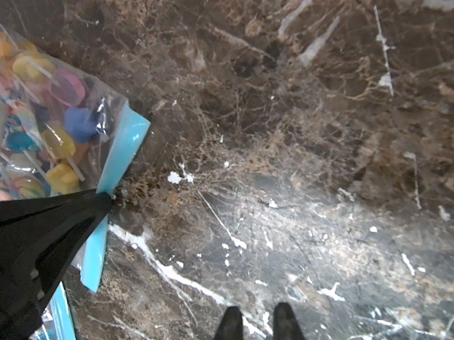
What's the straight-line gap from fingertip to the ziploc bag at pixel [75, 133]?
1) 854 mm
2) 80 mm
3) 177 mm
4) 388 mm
3) 177 mm
